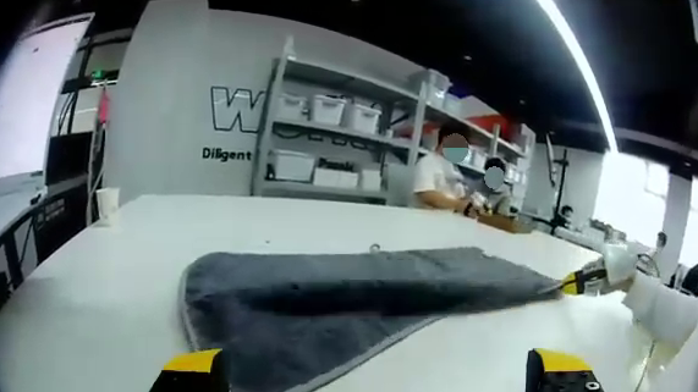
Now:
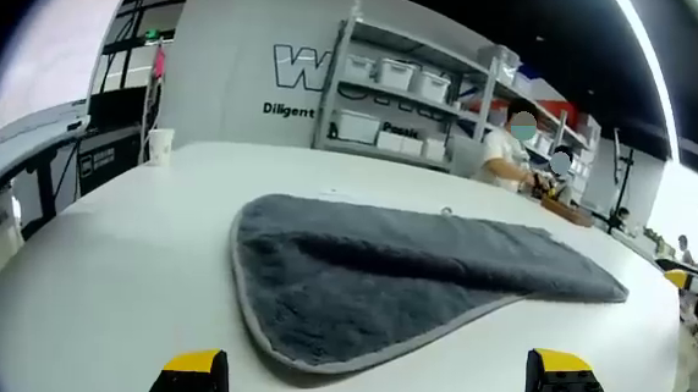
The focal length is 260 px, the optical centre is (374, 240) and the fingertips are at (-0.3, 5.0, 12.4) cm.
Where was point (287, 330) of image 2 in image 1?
[233, 373]
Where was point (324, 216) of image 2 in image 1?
[259, 270]
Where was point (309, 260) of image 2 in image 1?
[248, 312]
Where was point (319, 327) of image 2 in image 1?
[259, 367]
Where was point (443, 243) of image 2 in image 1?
[369, 280]
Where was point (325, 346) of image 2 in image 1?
[265, 382]
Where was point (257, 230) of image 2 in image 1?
[200, 291]
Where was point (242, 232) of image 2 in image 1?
[188, 294]
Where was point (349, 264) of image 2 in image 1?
[282, 312]
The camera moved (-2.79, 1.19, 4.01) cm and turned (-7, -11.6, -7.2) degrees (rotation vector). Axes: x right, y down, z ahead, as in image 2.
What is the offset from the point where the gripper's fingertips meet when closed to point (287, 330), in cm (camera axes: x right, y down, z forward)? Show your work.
Same point in image 1: (233, 373)
Lens distortion: too large to triangulate
Depth ≈ 14.6 cm
Right of the camera ≈ -5.3 cm
Down from the camera ≈ 5.5 cm
From the fingertips = (right, down, depth) - fingertips = (-5.3, 5.5, 14.6) - (-0.3, 5.0, 12.4) = (-5.0, 0.5, 2.2) cm
Between the fingers? no
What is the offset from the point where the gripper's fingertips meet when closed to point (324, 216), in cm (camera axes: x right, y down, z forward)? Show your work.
Same point in image 1: (259, 270)
Lens distortion: too large to triangulate
Depth ≈ 32.7 cm
Right of the camera = (x - centre x) · depth / focal length = (324 - 374) · 32.7 / 260 = -6.3 cm
Down from the camera = (y - centre y) · depth / focal length = (216 - 240) · 32.7 / 260 = -3.0 cm
From the fingertips = (right, down, depth) - fingertips = (-6.3, -3.0, 32.7) - (-0.3, 5.0, 12.4) = (-6.0, -8.0, 20.3) cm
Between the fingers? no
